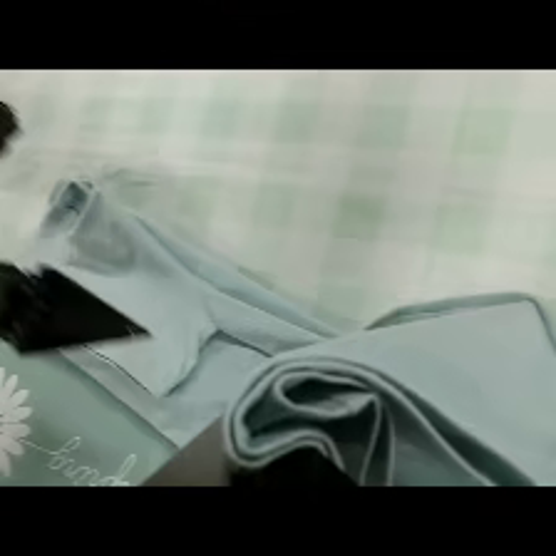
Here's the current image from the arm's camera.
(1) Seen from the camera, which is farther off, the surface at <495, 137> or the surface at <259, 420>? Reply in plain English.
Solution: the surface at <495, 137>
(2) The surface at <445, 184> and the surface at <122, 167>: which of them is farther from the lens? Reply in plain English.
Solution: The surface at <122, 167> is farther.
(3) Verify: the surface at <189, 304> has smaller depth from the camera than the surface at <55, 222>. (Y/N)
Solution: Y
(4) How far does the camera sit from the surface at <192, 328>? Reply in plain English.
Solution: Roughly 48.5 cm from the viewpoint.
(5) Between the surface at <122, 167> and the surface at <55, 222>, how far is it? Reply in plain English.
Solution: My estimate is 9.0 cm.
(6) Quick check: how far is the surface at <445, 184> from the surface at <192, 328>? Reply in plain English.
Solution: Approximately 23.2 cm.
